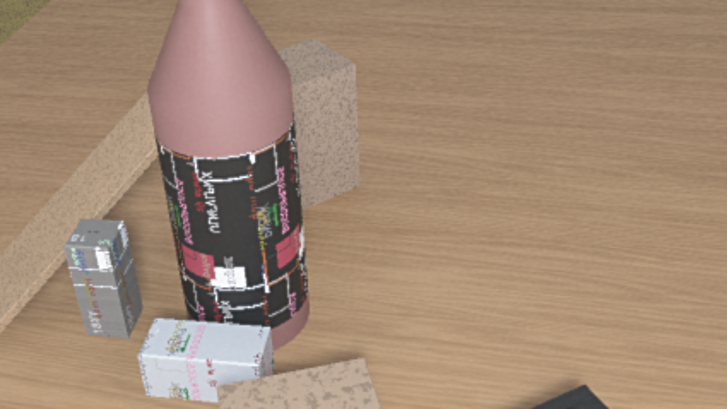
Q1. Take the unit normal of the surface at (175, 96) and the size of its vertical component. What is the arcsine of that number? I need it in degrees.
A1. approximately 26 deg

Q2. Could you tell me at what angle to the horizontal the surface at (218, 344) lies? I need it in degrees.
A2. approximately 0 deg

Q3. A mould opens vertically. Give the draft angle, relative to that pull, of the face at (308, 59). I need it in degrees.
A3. approximately 90 deg

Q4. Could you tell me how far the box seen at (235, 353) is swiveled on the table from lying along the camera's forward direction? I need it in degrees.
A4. approximately 82 deg

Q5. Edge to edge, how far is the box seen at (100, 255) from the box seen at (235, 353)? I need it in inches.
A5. approximately 1.0 inches

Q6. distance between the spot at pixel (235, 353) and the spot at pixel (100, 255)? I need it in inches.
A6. approximately 3.3 inches

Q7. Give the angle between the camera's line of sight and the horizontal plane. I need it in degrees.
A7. approximately 37 deg

